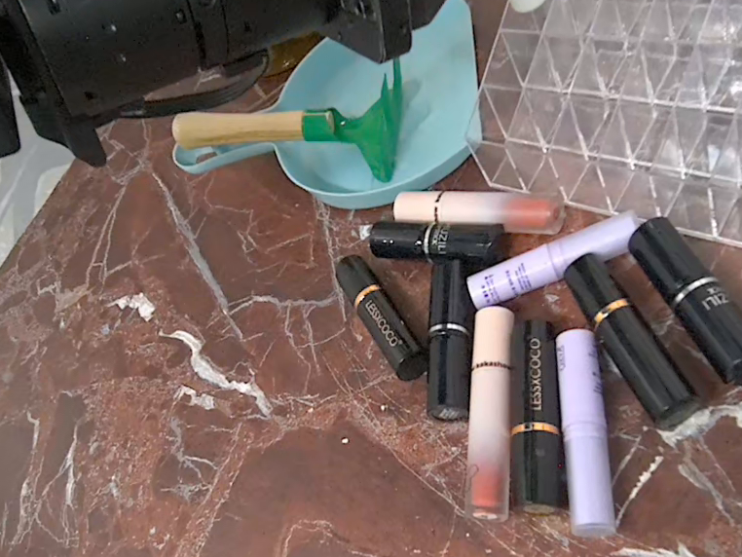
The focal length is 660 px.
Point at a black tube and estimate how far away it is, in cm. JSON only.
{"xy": [642, 360], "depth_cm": 26.5}
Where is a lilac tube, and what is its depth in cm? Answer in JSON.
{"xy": [531, 272], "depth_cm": 31.2}
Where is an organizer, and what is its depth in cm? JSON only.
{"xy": [667, 92], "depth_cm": 30.2}
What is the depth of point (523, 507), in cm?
27.2
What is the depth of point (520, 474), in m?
0.274
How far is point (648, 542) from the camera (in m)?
0.254
